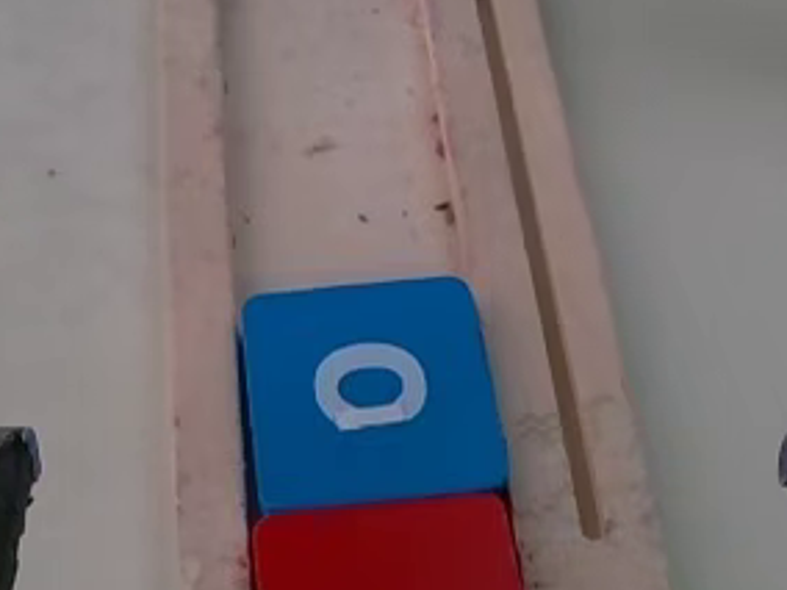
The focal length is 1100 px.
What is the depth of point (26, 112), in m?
0.168
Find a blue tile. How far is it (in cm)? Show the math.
Position in the image: (372, 408)
Opposite edges: (247, 406), (490, 380)
Span in pixels = √((490 - 247)² + (406 - 380)²) = 244 px
Actual span ≈ 3.1 cm
Distance = focal length · actual span / span in pixels = 1100 · 3.1 / 244 = 14.0 cm
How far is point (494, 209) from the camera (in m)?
0.156
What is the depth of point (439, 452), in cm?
13.4
